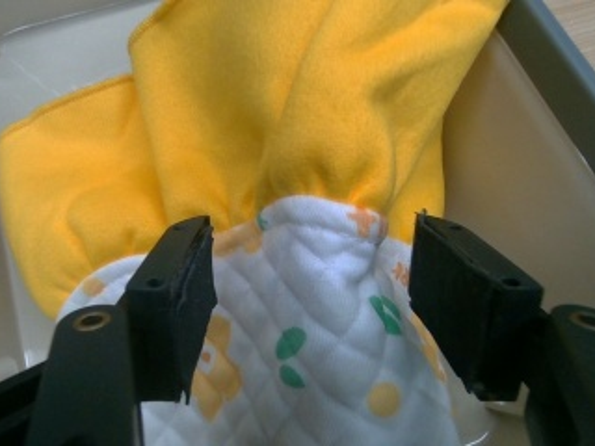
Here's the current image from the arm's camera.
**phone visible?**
no

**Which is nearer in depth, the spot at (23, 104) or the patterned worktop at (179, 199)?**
patterned worktop not visible

